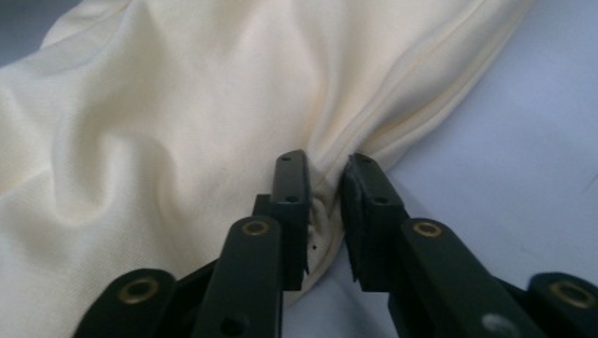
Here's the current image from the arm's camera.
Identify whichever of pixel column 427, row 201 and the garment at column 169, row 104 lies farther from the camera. the garment at column 169, row 104
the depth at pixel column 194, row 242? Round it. 5 inches
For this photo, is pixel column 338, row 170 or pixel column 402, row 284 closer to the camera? pixel column 402, row 284
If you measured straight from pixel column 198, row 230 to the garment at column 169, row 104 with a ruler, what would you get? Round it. 3 inches
